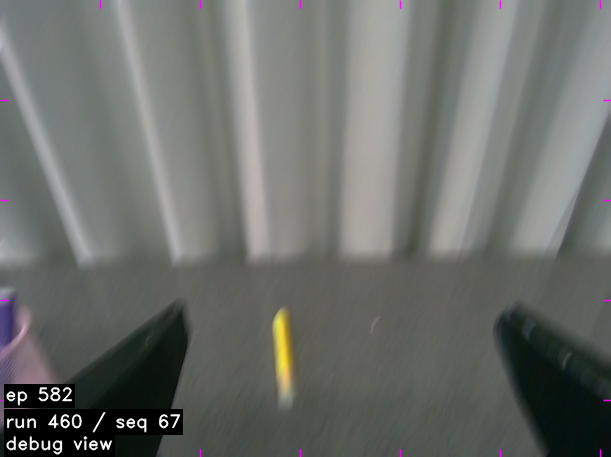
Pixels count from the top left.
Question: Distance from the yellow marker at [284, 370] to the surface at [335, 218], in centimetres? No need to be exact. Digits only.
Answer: 30

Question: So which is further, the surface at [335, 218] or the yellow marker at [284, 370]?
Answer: surface at [335, 218]

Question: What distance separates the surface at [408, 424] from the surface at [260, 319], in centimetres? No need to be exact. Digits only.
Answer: 23

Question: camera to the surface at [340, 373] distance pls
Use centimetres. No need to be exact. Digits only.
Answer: 44

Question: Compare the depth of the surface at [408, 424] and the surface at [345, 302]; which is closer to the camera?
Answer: surface at [408, 424]

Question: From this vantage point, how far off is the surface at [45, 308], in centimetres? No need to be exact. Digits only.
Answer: 56

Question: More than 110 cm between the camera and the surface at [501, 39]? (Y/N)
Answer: N

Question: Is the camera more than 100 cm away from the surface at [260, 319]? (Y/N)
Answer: N

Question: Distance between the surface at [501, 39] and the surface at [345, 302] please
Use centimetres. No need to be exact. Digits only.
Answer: 40

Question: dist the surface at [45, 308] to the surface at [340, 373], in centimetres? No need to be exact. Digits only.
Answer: 44

